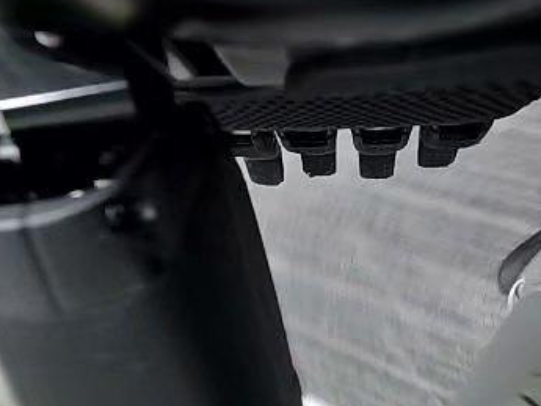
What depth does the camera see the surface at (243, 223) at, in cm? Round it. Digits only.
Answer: 7
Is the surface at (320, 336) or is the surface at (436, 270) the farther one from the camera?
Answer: surface at (320, 336)
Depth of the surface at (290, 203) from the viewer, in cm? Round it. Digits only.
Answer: 76
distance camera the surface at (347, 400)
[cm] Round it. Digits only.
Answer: 69
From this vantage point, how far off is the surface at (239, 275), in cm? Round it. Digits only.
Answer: 6
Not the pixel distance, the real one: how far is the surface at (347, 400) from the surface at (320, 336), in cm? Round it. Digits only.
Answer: 11
